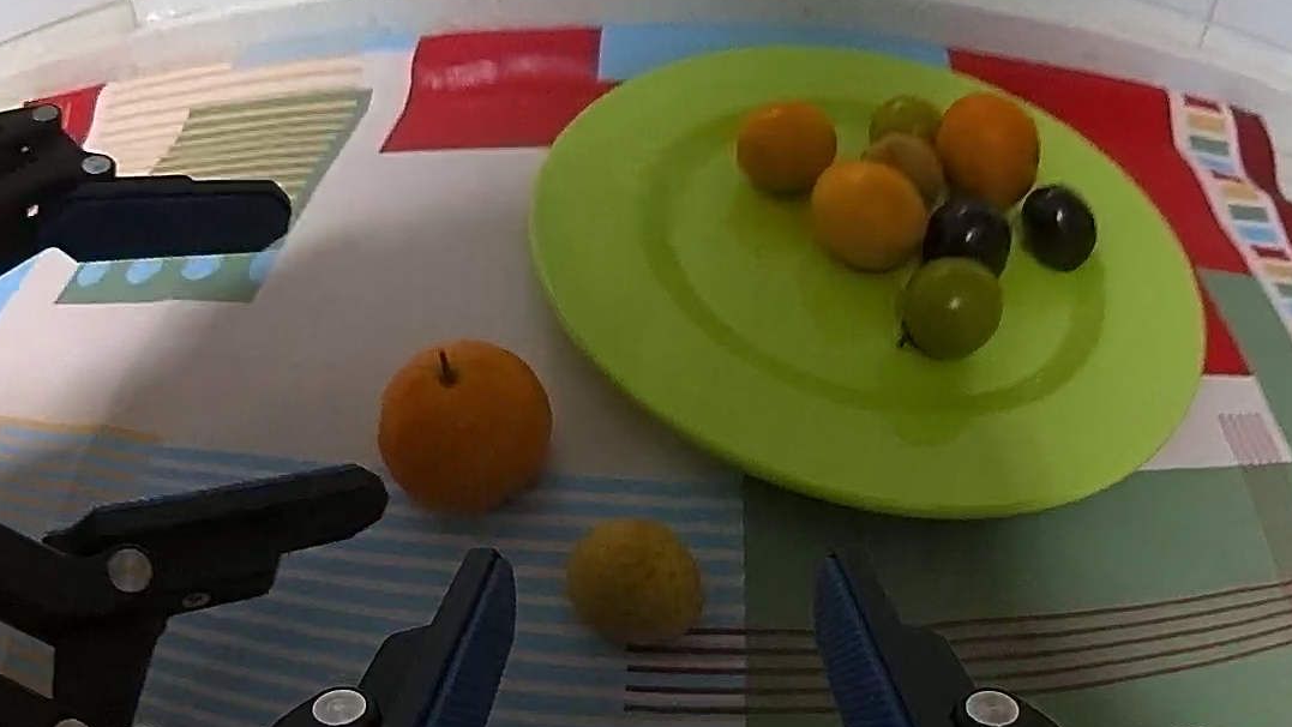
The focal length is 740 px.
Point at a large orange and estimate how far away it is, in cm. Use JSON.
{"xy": [462, 415], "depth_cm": 14.9}
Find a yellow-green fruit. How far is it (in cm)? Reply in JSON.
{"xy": [636, 589], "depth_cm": 13.7}
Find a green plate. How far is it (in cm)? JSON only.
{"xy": [702, 292], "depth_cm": 21.0}
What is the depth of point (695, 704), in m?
0.140
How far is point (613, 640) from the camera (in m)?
0.148
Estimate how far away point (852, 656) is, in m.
0.098
